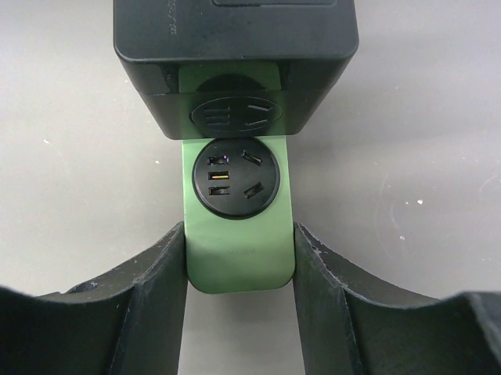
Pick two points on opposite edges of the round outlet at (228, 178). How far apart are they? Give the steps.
Physical size ≈ 3.5 cm
Endpoints: (192, 178), (279, 178)
Size in the image = 279 - 192 = 87 px
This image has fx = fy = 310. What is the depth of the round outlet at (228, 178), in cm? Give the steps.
Distance = focal length · physical size / size in the image = 310 · 3.5 / 87 = 12.5 cm
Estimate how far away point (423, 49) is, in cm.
16.9
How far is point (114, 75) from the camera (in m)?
0.168
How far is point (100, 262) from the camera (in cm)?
15.4
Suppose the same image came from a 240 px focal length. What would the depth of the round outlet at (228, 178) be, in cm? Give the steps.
Distance = focal length · physical size / size in the image = 240 · 3.5 / 87 = 9.7 cm
